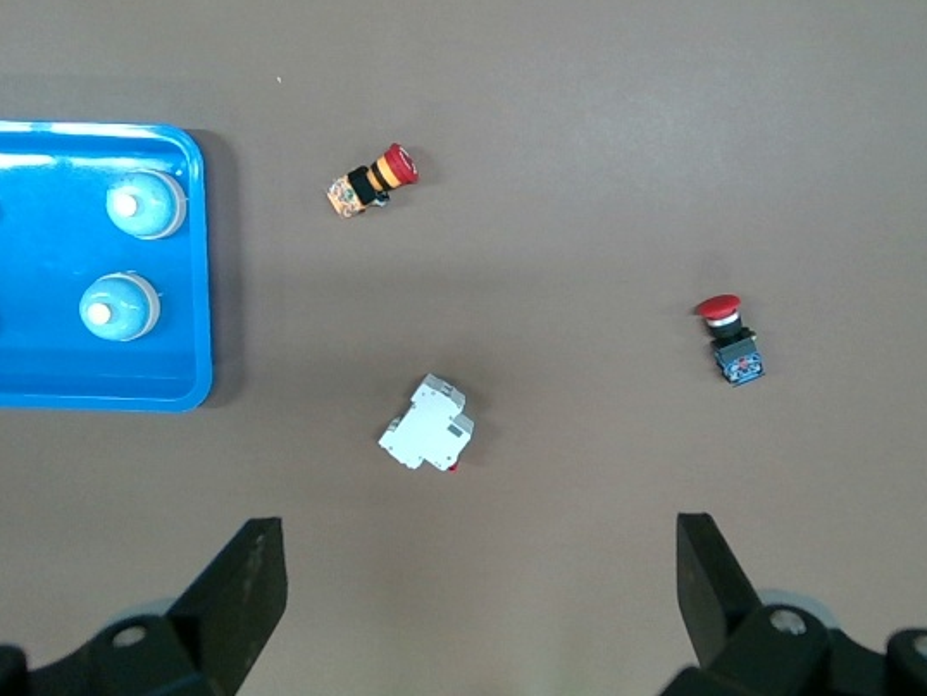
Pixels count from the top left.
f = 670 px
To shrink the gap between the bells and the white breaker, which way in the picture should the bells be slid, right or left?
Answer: right
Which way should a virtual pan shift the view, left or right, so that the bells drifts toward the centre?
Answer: left
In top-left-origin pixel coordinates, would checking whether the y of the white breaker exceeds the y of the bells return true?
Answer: yes
